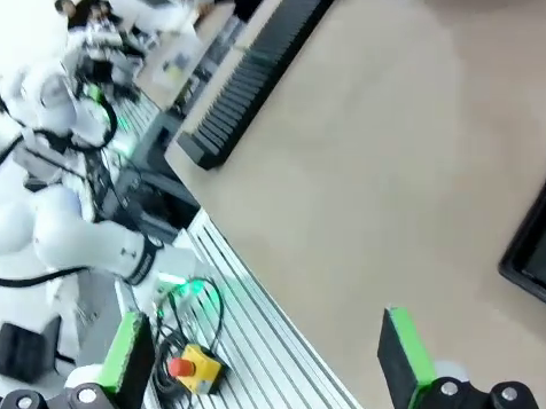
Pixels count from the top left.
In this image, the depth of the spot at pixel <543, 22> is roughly thirty-eight centimetres.
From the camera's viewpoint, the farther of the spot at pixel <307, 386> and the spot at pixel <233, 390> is the spot at pixel <233, 390>.
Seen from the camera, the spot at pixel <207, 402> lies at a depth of seventy-seven centimetres.
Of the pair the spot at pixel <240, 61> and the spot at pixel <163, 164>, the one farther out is the spot at pixel <163, 164>.
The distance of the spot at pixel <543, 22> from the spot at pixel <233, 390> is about seventy-eight centimetres.
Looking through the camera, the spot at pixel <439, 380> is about ten centimetres away.
